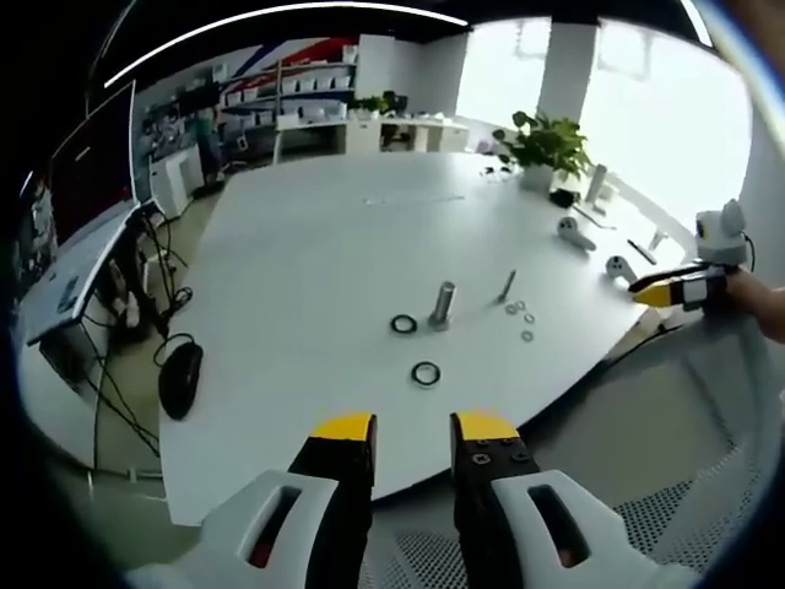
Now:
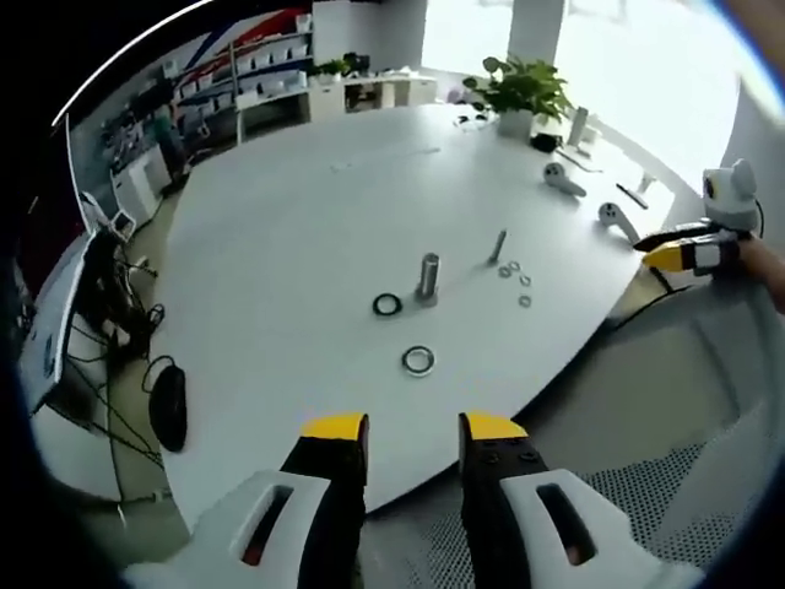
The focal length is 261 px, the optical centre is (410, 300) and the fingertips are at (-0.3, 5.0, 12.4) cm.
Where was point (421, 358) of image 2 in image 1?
[429, 373]
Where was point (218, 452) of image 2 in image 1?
[220, 431]
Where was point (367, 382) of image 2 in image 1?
[377, 390]
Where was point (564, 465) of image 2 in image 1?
[557, 467]
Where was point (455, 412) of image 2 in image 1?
[448, 414]
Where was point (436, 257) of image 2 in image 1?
[452, 285]
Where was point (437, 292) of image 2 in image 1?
[449, 319]
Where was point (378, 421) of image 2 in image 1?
[383, 423]
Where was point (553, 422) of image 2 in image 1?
[547, 445]
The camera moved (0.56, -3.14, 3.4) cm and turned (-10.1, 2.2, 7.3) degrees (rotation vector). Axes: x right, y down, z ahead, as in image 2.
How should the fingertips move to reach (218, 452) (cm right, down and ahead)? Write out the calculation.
Match in image 1: (220, 431)
Lens distortion: too large to triangulate
Estimated depth ≈ 18.7 cm
Right of the camera ≈ -20.6 cm
Down from the camera ≈ 16.4 cm
Offset = (right, down, depth) − fingertips = (-20.6, 16.4, 18.7) − (-0.3, 5.0, 12.4) = (-20.3, 11.4, 6.3) cm
Between the fingers? no
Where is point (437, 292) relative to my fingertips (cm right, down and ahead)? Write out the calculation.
Match in image 1: (449, 319)
Lens distortion: small
Without the rotation = (449, 319) rotated by (10.1, -2.2, -7.3) degrees = (438, 269)
Shift in y = 269 − 292 = -23 px
Pixels from centre = 269 − 300 = -31 px
Depth = (focal length × move down − pixels from centre × move ahead) ÷ shift = (261 × (-3.14) − (-31) × 3.4) ÷ (-23) = (-819.54 − (-105.4)) ÷ (-23) = -714.14 ÷ (-23) = 31.0 cm
Right of the camera = (x − centre x) × depth ÷ focal length = (437 − 410) × 31.0 ÷ 261 = 3.2 cm
Down from the camera = (y − centre y) × depth ÷ focal length = (292 − 300) × 31.0 ÷ 261 = -1.0 cm
Offset = (right, down, depth) − fingertips = (3.2, -1.0, 31.0) − (-0.3, 5.0, 12.4) = (3.5, -6.0, 18.6) cm
Between the fingers? no
